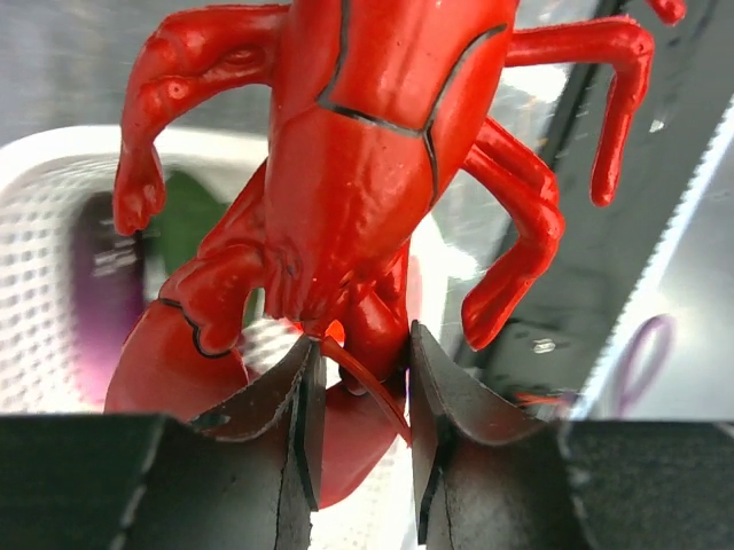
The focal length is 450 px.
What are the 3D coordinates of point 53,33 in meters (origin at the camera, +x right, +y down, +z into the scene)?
(-0.181, -0.137, 0.252)

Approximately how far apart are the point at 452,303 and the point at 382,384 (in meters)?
0.229

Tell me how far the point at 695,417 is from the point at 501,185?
463 millimetres

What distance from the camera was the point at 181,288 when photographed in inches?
4.64

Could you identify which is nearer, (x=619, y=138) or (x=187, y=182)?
(x=619, y=138)

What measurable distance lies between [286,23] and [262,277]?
0.201ft

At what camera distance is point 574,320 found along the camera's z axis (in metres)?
0.375

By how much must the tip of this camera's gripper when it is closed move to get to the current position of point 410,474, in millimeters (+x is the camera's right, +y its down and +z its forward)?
(25, 110, 141)

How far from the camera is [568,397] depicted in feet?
1.318

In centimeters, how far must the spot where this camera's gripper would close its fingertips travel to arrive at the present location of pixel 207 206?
15.5

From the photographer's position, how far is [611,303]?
0.375 m

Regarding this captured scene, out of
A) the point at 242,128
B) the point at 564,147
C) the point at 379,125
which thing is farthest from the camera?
the point at 564,147

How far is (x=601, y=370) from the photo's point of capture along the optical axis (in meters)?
0.400

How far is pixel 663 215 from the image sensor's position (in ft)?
1.169

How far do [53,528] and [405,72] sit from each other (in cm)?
8.9

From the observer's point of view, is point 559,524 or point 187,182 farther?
point 187,182

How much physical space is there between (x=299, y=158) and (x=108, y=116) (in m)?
0.234

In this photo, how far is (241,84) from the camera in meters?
0.113

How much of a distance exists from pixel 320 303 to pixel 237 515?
62 mm

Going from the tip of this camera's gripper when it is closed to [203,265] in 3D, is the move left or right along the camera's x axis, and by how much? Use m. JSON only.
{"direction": "left", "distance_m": 0.043}

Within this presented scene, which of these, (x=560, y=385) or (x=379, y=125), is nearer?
(x=379, y=125)

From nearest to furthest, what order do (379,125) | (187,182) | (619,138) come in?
(379,125), (619,138), (187,182)

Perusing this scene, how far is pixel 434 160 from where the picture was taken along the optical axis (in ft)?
0.335

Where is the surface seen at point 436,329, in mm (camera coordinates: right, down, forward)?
(36, 30, 258)

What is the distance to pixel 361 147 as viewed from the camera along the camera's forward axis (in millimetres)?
96

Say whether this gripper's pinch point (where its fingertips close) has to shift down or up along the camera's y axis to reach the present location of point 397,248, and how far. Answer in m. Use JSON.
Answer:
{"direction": "up", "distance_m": 0.026}

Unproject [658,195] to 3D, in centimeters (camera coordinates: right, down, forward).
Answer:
(22.4, -6.4, 34.9)
